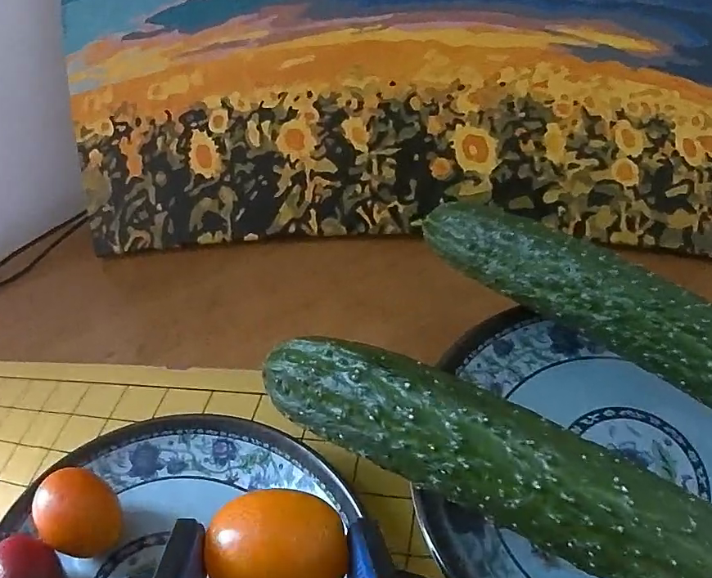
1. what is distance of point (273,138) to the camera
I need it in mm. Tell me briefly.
Point (273,138) has a depth from the camera of 315 mm.
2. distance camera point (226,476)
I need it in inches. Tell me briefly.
In this image, the depth of point (226,476) is roughly 6.8 in.
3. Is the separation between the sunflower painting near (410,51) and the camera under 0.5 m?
yes
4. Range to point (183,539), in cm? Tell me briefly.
The range from the camera to point (183,539) is 9.5 cm.
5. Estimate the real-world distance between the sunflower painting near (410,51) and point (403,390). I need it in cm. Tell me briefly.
The straight-line distance between the sunflower painting near (410,51) and point (403,390) is 23.7 cm.
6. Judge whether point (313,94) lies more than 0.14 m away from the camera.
yes
